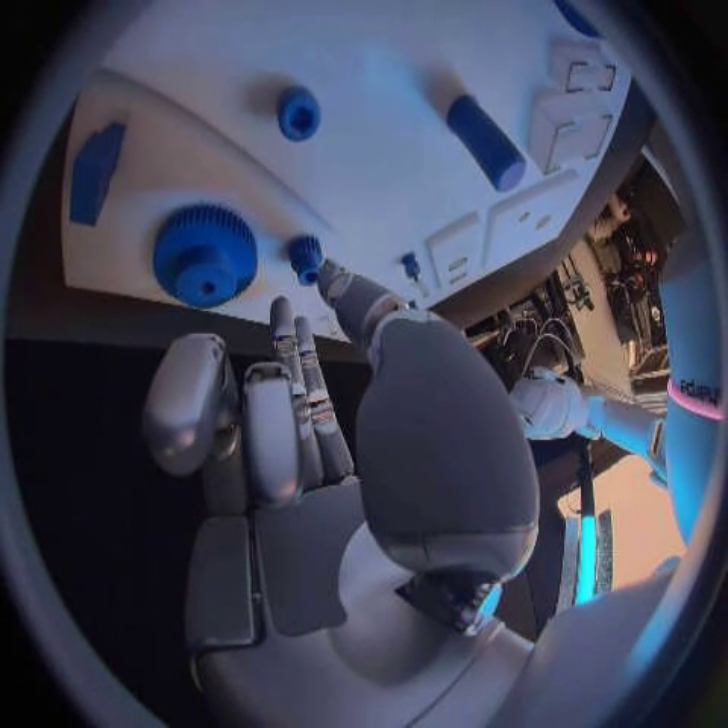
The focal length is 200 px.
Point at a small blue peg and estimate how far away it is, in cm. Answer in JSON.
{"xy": [308, 254], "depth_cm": 12.0}
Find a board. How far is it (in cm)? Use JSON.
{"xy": [381, 138], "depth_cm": 7.1}
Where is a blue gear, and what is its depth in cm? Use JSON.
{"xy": [203, 254], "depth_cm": 7.8}
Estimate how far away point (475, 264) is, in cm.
22.9
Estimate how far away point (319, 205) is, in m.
0.101
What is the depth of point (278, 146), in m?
0.062
